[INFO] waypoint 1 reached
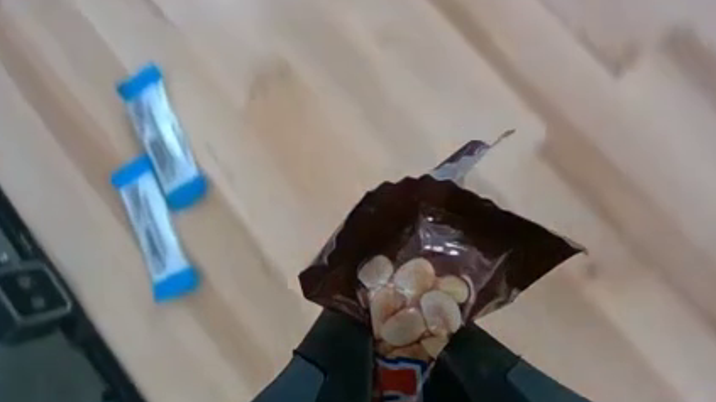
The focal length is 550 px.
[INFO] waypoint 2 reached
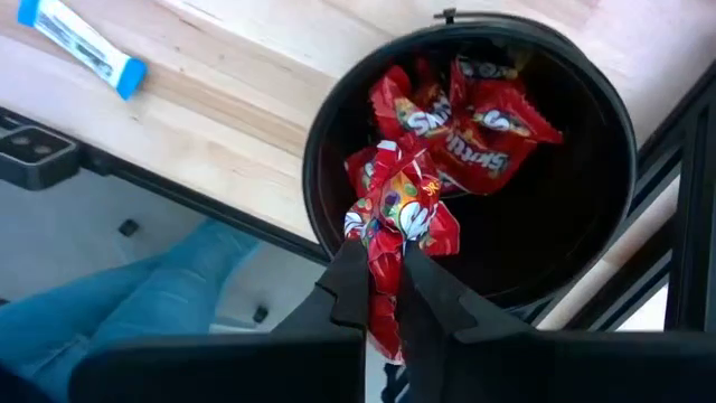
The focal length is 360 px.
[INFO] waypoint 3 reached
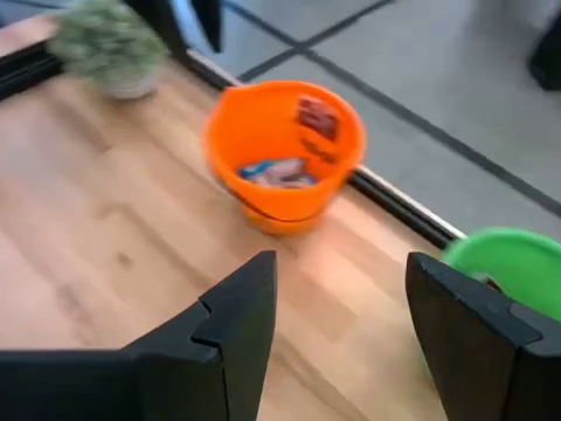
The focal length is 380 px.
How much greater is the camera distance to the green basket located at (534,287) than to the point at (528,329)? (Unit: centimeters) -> The green basket located at (534,287) is 27.6 centimetres farther back.
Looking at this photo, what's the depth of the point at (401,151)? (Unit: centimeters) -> Approximately 169.2 centimetres.
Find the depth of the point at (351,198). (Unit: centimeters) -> The point at (351,198) sits about 52.1 centimetres away.
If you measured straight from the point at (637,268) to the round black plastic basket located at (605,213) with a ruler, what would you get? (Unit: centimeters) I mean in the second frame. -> roughly 17.1 centimetres
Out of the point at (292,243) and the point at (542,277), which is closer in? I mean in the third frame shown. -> The point at (542,277), it seems.
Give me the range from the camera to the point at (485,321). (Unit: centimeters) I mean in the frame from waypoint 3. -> 6.7 centimetres or so.
